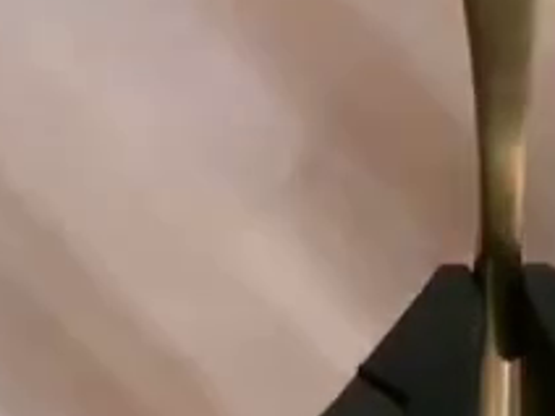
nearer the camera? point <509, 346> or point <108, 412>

It's point <509, 346>.

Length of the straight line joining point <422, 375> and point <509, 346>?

My estimate is 2.0 centimetres.

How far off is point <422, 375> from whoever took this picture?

Close to 7.3 centimetres.

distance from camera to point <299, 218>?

Maybe 25.3 centimetres.

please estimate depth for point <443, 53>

Approximately 23.9 centimetres.

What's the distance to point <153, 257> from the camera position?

Looks like 26.2 centimetres.

